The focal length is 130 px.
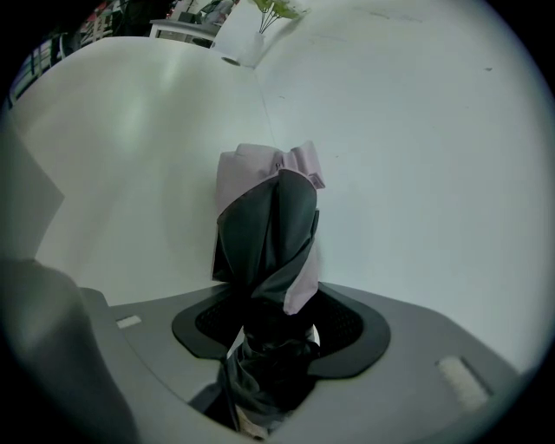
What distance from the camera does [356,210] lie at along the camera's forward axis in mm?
120

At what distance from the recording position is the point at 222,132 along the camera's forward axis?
0.147 meters

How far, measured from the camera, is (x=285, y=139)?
0.169 m

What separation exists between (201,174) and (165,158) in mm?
41

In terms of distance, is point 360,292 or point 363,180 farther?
point 363,180

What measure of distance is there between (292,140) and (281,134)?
0.075ft

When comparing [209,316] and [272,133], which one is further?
[272,133]

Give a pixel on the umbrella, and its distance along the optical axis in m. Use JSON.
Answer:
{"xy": [270, 216], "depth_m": 0.083}

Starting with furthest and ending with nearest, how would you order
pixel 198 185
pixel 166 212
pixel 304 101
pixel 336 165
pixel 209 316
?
pixel 304 101, pixel 336 165, pixel 198 185, pixel 166 212, pixel 209 316

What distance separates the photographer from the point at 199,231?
102 mm

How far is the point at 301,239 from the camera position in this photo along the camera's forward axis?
0.084m

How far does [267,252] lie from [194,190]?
0.090 m

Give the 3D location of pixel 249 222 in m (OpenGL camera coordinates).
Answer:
(-0.018, -0.002, -0.081)

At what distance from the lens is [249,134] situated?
0.171 m

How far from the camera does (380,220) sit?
111mm

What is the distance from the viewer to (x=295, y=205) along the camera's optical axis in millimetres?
83

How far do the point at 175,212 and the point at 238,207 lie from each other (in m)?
0.063

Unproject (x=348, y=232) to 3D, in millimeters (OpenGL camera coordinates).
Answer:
(70, -14, -122)
